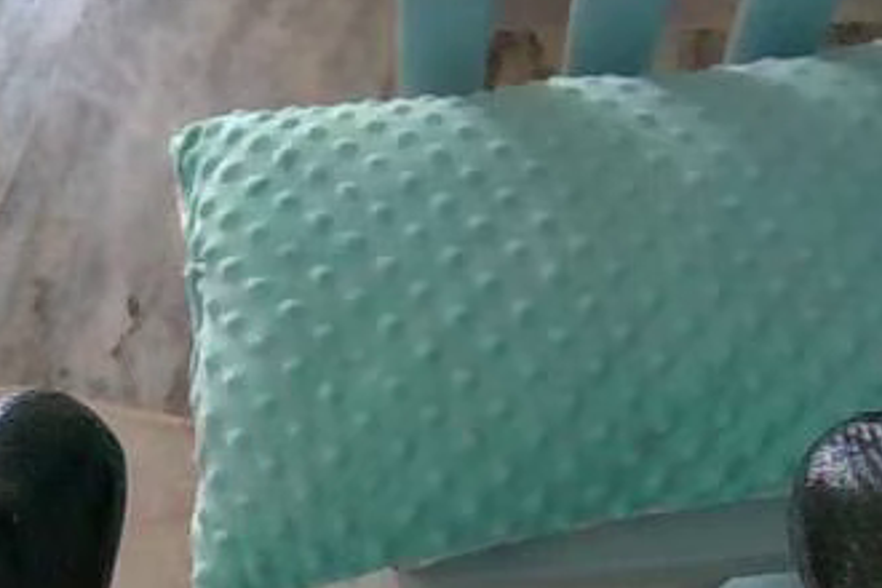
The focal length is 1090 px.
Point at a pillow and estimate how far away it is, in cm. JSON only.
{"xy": [645, 289], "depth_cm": 46.8}
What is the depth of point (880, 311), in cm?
46.7
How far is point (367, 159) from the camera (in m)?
0.503
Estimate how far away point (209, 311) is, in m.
0.497
